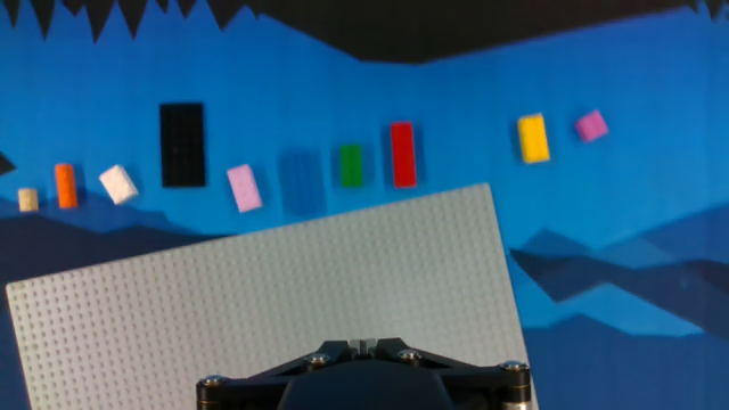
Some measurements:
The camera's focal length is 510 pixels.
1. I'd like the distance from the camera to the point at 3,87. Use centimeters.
40.3 cm.
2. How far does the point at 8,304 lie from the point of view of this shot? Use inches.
15.8 in.
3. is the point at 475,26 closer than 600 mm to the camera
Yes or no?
Yes.
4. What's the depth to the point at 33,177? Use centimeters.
40.3 cm.
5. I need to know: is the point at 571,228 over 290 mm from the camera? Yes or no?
Yes.
